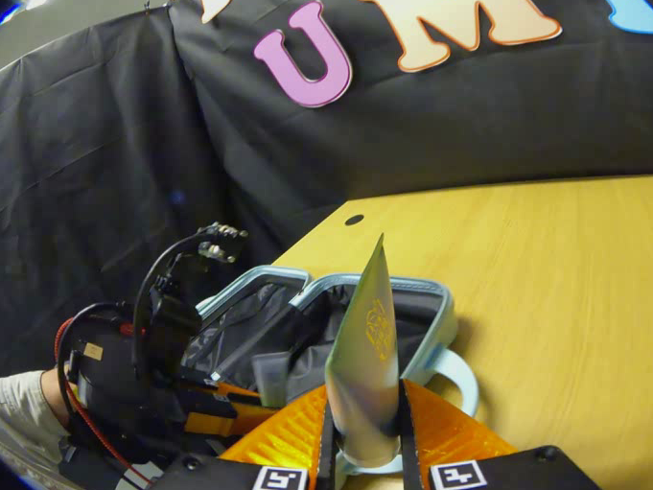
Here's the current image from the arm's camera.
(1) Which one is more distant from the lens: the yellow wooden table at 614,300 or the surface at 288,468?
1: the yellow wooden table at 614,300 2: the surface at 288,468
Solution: 1
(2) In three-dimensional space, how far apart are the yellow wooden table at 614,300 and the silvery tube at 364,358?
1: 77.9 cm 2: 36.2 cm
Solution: 2
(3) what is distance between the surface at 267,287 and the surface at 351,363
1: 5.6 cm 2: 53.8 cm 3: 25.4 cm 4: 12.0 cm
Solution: 2
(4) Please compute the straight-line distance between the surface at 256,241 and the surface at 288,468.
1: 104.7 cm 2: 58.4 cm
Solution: 1
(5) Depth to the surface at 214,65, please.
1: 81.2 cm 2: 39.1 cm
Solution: 1
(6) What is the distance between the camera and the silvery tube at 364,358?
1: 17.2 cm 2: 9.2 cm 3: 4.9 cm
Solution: 2
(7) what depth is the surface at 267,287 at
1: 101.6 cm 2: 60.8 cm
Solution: 2
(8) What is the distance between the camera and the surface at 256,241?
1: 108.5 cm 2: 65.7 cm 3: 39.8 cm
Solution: 1
